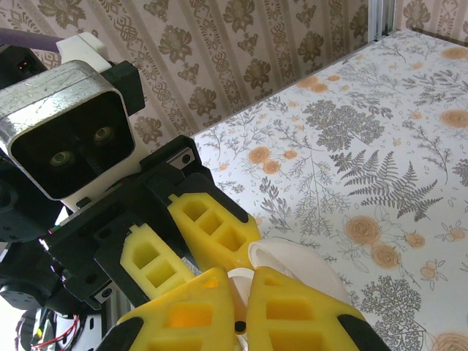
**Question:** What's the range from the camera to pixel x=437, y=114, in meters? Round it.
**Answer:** In this image, the depth of pixel x=437, y=114 is roughly 0.44 m.

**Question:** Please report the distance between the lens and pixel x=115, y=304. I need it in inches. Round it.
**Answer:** The estimated depth of pixel x=115, y=304 from the camera is 16 in.

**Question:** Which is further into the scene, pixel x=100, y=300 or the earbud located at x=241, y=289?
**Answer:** Of pixel x=100, y=300 and the earbud located at x=241, y=289, the more remote from the camera is pixel x=100, y=300.

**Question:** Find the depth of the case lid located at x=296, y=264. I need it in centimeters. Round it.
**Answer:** The case lid located at x=296, y=264 appears at a camera distance of 10 cm.

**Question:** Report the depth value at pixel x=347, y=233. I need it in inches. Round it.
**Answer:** In camera coordinates, pixel x=347, y=233 has a depth of 14 in.

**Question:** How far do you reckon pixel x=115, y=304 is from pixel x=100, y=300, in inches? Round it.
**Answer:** Pixel x=115, y=304 and pixel x=100, y=300 are 11 in apart.

